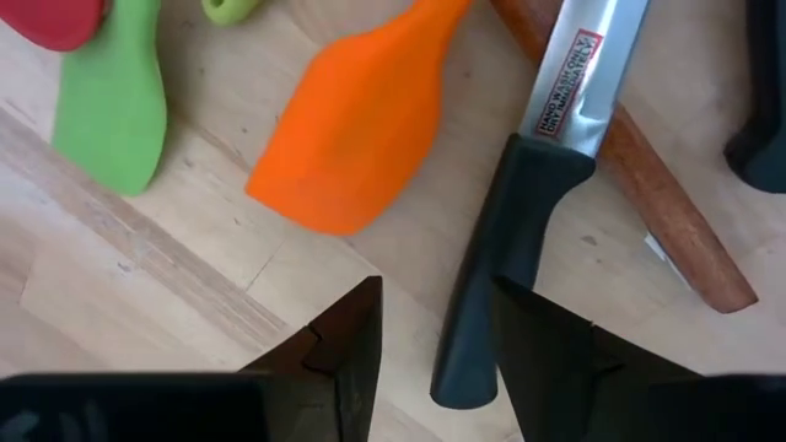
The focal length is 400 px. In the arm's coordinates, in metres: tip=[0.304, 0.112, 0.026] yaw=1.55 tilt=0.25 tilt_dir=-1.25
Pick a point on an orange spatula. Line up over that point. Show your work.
Orange spatula: at (357, 128)
Going straight down, the gripper lands at: (446, 246)
Gap right in the picture ≈ -0.023 m
Gap up in the picture ≈ 0.043 m
Picture right, in the arm's axes = (cos(yaw), sin(yaw)) = (cos(1.55), sin(1.55)) = (0.021, 1.000)
Picture up, in the arm's axes = (-sin(yaw), cos(yaw)) = (-1.000, 0.021)
Move = gap right × picture right + gap up × picture up = -0.023 × (0.021, 1.000) + 0.043 × (-1.000, 0.021) = (-0.043, -0.022) m
Target = tip + move = (0.304, 0.112) + (-0.043, -0.022) = (0.261, 0.090) m
Length of the move = √((-0.043)² + (-0.022)²) = 0.048 m
Lined up to begin with (within 0.02 m)? 0.048 ≥ 0.02, so no
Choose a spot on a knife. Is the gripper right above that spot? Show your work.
Knife: at (522, 227)
Going straight down, the gripper lands at: (446, 246)
Gap right in the picture ≈ 0.023 m
Gap up in the picture ≈ 0.015 m
Picture right, in the arm's axes = (cos(yaw), sin(yaw)) = (cos(1.55), sin(1.55)) = (0.021, 1.000)
Picture up, in the arm's axes = (-sin(yaw), cos(yaw)) = (-1.000, 0.021)
Move = gap right × picture right + gap up × picture up = 0.023 × (0.021, 1.000) + 0.015 × (-1.000, 0.021) = (-0.015, 0.023) m
Target = tip + move = (0.304, 0.112) + (-0.015, 0.023) = (0.289, 0.135) m
Length of the move = √((-0.015)² + 0.023²) = 0.027 m
Lined up (within 0.02 m)? 0.027 ≥ 0.02, so no
